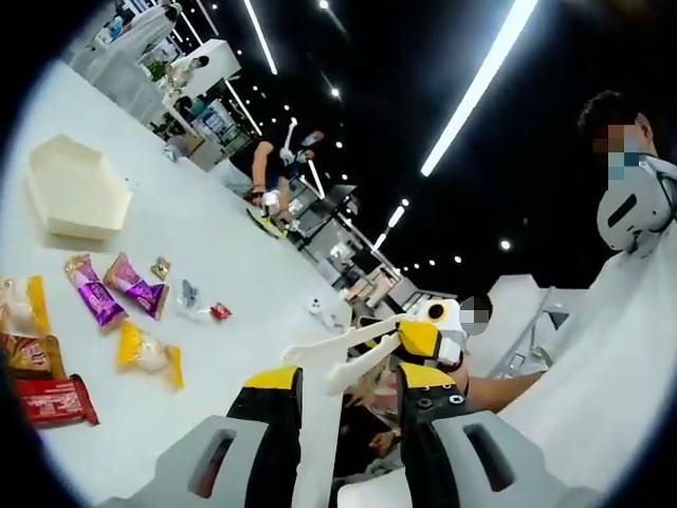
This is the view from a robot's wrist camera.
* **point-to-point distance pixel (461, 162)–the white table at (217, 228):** 2.83 meters.
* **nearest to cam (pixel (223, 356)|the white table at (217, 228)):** Pixel (223, 356).
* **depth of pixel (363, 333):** 0.17 meters.
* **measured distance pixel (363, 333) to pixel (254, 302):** 0.35 meters.
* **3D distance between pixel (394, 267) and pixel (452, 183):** 3.28 meters.
